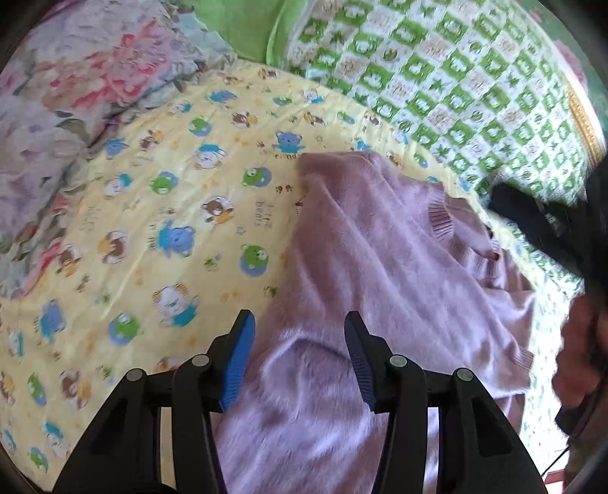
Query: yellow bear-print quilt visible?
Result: yes
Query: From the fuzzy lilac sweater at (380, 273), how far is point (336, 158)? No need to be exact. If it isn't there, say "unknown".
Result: 13 centimetres
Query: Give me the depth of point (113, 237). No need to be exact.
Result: 16 centimetres
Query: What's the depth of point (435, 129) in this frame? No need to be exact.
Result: 31 centimetres
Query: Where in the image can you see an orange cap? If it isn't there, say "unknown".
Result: unknown
